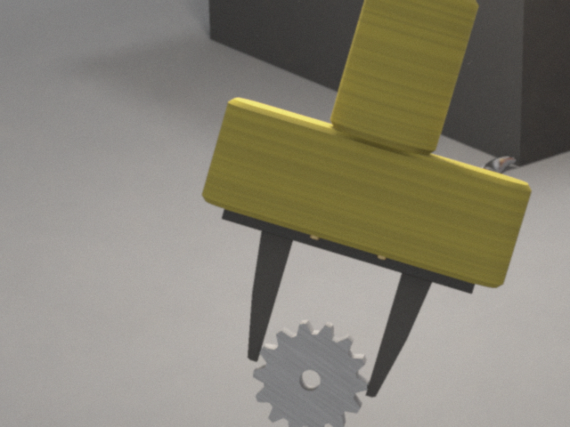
- Give the 3D distance separating pixel column 500, row 297 and the gear located at column 317, row 358. (Unit: m)
= 0.301
- Which one's nearer, pixel column 421, row 300 or pixel column 500, row 297?
= pixel column 421, row 300
- Along the viewing direction, how far away is the gear located at column 317, row 358 (m)?
= 0.973
- Camera distance of pixel column 443, row 401 (m)?
= 1.123
- I want to know how far pixel column 543, row 148 is from the camera. (Unit: m)
= 1.460
- distance from camera to pixel column 483, row 94 (m)?
= 1.464
- please estimate depth for pixel column 505, row 287
(Unit: m)
= 1.262
